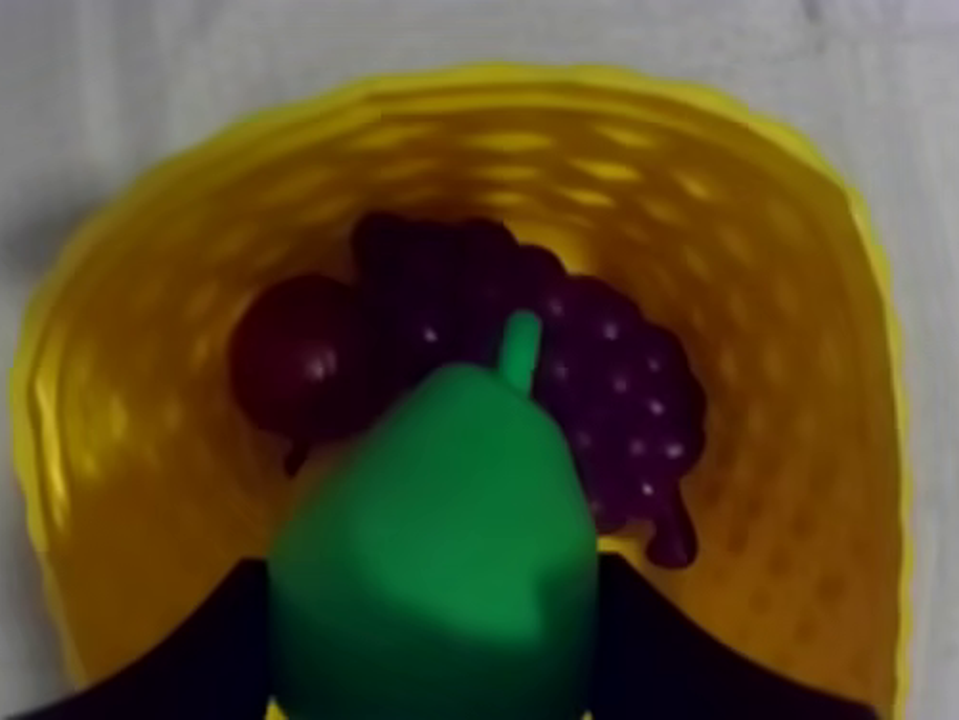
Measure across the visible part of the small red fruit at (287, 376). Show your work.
Real size ≈ 4.6 cm
Opposite edges: (240, 409), (366, 322)
Size in pixels = √((366 − 240)² + (409 − 322)²) = 153 px
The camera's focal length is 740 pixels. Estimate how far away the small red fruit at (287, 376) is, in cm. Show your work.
Depth = focal length × real size / size in pixels = 740 × 4.6 / 153 = 22.2 cm
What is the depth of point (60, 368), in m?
0.16
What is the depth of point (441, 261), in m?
0.20
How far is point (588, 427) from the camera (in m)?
0.20
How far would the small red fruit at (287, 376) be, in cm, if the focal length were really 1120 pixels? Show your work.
Depth = focal length × real size / size in pixels = 1120 × 4.6 / 153 = 33.7 cm
